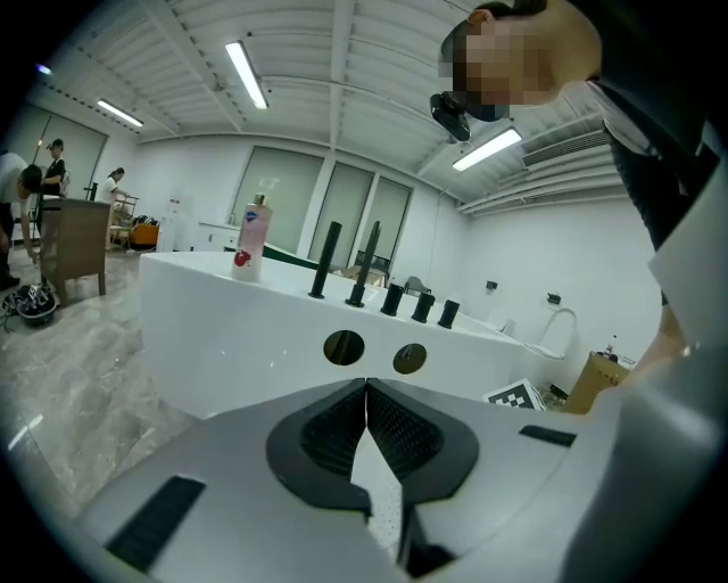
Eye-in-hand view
Operator: Is pixel (518,229) farther from the camera than pixel (424,308), or is it the other way around? Answer in a sentence.
Robot: Given pixel (518,229) and pixel (424,308), the farther one from the lens is pixel (518,229).
Operator: quick q: pixel (523,336) under 3.4 m from the cam?
Robot: Yes
Operator: distance camera the pink bottle
Round it. Answer in a sentence.
Robot: The distance between the lens and the pink bottle is 0.4 m.
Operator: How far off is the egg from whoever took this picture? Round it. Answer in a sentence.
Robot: This image doesn't seem to have an egg in it.
